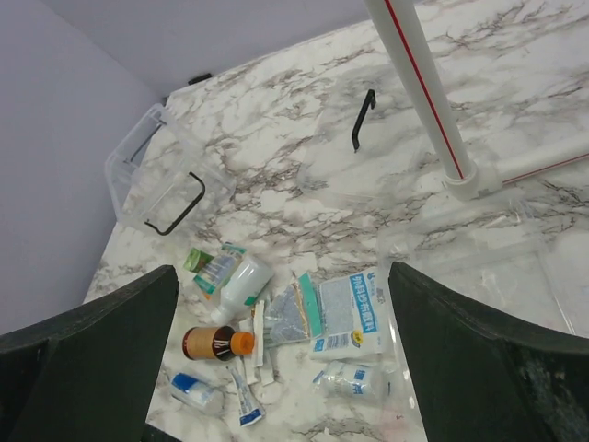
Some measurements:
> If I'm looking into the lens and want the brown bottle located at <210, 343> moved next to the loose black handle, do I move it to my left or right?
Left
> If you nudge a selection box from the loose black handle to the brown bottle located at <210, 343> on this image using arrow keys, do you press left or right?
Left
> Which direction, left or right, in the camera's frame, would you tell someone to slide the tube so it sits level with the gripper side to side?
Right
